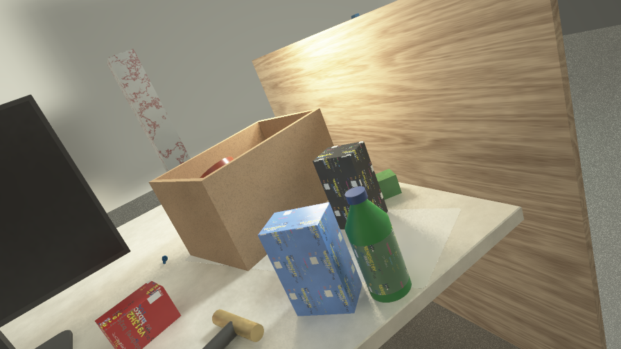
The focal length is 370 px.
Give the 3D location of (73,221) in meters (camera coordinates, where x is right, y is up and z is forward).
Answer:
(-0.479, -0.096, 0.754)

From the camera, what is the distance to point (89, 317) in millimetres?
869

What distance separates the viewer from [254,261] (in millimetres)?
802

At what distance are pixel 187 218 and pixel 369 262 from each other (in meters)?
0.493

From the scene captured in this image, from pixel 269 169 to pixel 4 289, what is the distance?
55.3 centimetres

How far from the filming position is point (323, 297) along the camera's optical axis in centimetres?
56.6

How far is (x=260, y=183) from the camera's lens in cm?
81.8

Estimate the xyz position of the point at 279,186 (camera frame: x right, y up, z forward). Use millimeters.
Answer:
(-71, -28, 857)

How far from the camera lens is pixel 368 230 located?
515mm

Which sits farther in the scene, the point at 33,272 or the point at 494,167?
the point at 494,167

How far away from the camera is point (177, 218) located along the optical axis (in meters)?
0.901

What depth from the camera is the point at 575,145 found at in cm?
69.0

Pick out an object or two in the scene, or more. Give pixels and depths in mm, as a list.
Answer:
- bottle [375, 248]: 521 mm
- box [138, 317]: 676 mm
- hammer [233, 329]: 602 mm

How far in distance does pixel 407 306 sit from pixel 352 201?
0.175 metres

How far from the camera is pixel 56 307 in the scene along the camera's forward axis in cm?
99.5

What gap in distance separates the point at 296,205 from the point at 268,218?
0.287 feet

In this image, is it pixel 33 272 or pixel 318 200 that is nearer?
pixel 33 272

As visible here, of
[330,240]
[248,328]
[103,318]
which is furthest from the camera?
[103,318]
